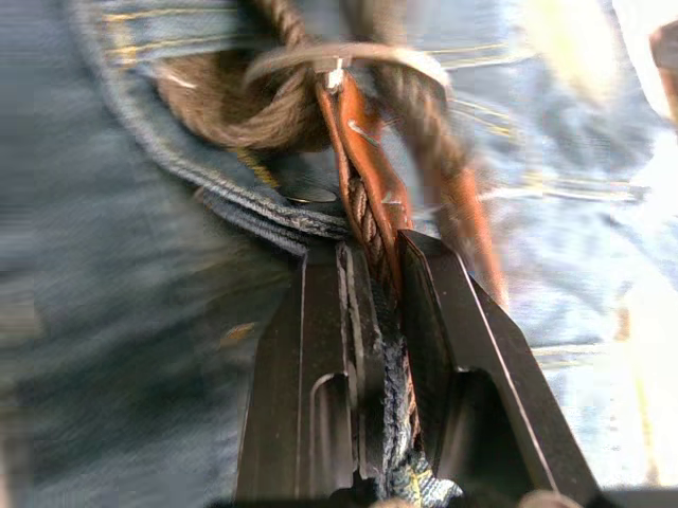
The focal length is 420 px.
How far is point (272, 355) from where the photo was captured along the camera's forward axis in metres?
0.06

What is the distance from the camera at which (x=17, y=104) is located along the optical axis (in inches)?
3.60

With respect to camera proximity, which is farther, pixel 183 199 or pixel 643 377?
pixel 643 377

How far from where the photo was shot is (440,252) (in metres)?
0.08

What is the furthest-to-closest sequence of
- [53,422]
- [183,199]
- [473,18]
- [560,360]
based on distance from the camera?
[473,18], [560,360], [183,199], [53,422]

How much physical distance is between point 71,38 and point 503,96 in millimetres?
197

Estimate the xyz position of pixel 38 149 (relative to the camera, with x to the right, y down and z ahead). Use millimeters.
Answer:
(-67, -22, 91)

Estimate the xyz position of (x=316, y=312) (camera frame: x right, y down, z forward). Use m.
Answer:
(-0.004, 0.010, 0.070)

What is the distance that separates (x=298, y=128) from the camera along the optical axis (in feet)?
0.34

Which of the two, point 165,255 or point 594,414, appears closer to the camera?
point 165,255

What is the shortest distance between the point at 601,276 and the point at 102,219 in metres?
0.23

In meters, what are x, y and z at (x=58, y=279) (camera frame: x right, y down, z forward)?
(-0.059, 0.006, 0.087)

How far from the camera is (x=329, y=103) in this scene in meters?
0.10

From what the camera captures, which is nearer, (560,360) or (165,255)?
(165,255)

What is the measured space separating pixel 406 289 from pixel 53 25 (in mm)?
103

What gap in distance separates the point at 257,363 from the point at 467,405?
3.2 centimetres

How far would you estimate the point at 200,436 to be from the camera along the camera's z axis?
0.297ft

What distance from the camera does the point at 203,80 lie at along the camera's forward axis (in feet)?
0.35

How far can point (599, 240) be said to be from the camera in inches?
8.82

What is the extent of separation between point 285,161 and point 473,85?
0.14 metres

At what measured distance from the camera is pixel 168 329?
0.09 meters

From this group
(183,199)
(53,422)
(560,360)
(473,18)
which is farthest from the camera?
(473,18)

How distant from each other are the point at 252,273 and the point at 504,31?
22.8cm
